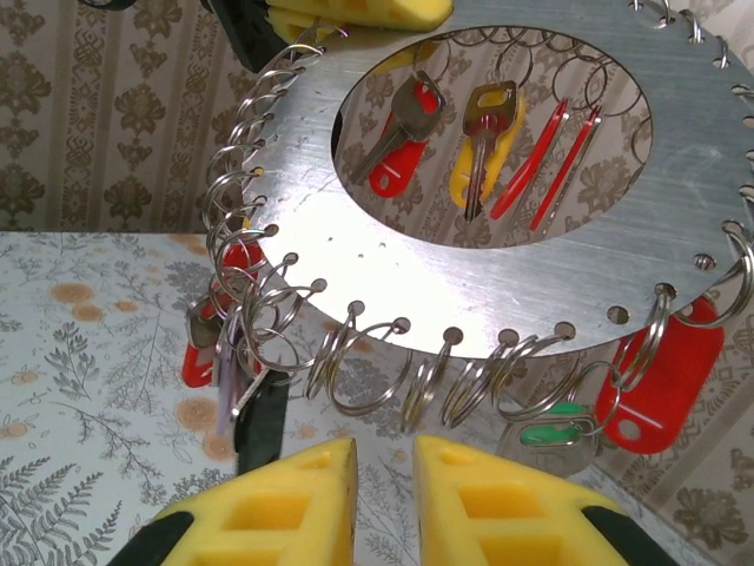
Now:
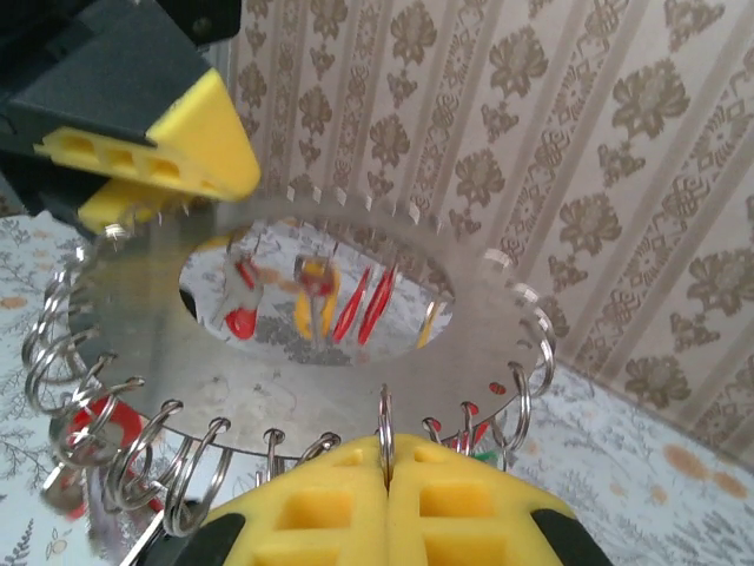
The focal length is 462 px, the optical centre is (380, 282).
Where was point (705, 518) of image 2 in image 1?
out of view
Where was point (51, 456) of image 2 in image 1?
[142, 448]
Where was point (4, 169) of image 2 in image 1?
moved
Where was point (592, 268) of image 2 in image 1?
hidden
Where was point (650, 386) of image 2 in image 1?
[703, 520]
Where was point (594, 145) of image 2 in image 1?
hidden
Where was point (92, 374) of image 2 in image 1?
moved
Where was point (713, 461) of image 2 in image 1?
out of view
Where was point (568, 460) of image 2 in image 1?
out of view
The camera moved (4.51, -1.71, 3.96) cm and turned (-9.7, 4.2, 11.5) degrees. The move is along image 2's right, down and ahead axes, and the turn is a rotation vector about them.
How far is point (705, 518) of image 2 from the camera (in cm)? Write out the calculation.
In image 1: out of view, so can't triangulate
Depth: about 40.0 cm
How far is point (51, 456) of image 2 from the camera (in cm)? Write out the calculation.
In image 1: (142, 448)
Lens distortion: small
Corrected for the turn = (142, 448) rotated by (9.7, -4.2, -11.5) degrees = (142, 415)
Disparity in x = 142 - 51 = 91 px
Pixels from centre = 142 - 380 = -238 px
Depth = (focal length * move right - pixels from centre * move ahead) / disparity = (462 * 4.51 - (-238) * 3.96) / 91 = (2083.62 - (-942.48)) / 91 = 3026.1 / 91 = 33.3 cm
